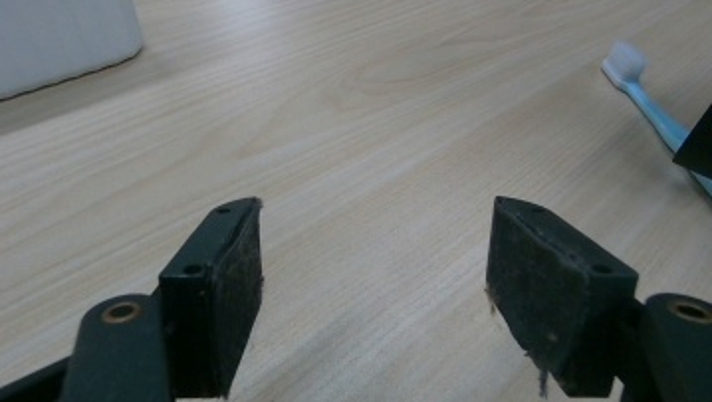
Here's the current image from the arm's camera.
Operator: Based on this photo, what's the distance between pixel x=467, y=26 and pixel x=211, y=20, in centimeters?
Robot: 17.6 centimeters
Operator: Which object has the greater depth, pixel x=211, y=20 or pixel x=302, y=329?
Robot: pixel x=211, y=20
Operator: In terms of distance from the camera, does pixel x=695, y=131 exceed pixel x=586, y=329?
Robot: yep
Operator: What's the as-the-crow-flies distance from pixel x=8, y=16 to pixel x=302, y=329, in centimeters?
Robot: 19.5 centimeters
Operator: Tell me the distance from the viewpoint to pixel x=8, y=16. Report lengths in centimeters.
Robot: 18.7 centimeters
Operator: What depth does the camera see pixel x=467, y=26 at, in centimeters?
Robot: 29.9 centimeters
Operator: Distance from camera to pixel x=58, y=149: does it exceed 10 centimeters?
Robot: yep
